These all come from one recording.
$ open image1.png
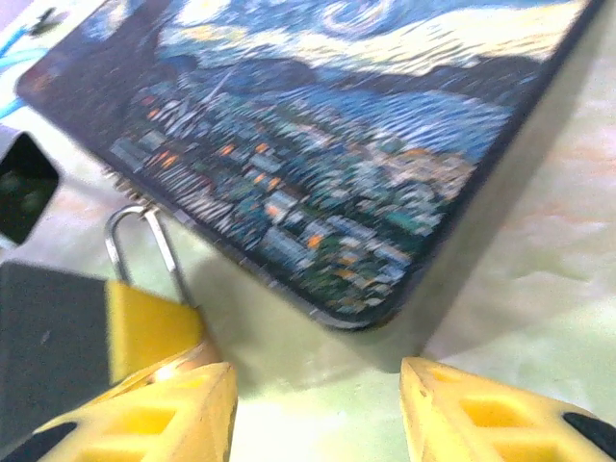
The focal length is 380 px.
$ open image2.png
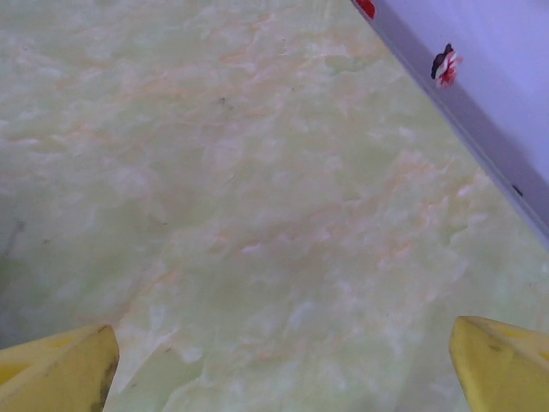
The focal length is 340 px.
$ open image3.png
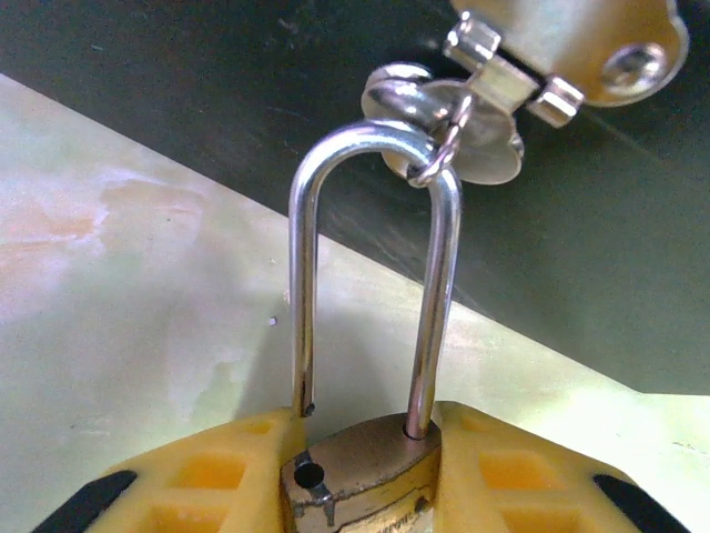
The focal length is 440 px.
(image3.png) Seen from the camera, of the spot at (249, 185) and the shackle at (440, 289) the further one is the spot at (249, 185).
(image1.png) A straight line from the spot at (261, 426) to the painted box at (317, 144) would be 125 mm long.
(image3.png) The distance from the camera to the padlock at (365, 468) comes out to 71 mm.
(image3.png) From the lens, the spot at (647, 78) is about 49 mm away.
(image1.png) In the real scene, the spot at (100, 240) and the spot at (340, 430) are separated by 198 mm, point to point.
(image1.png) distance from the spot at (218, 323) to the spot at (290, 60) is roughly 131 mm
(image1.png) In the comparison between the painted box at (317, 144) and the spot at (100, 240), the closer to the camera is the painted box at (317, 144).
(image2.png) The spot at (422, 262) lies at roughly 238 mm from the camera.
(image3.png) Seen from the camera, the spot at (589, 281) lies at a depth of 91 mm.
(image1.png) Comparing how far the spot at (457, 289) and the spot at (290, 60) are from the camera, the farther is the spot at (457, 289).
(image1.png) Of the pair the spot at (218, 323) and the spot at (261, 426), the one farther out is the spot at (218, 323).
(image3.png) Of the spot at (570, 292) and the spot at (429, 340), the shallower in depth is the spot at (429, 340).
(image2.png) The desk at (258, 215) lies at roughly 248 mm from the camera.
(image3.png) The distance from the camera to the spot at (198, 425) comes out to 90 mm.
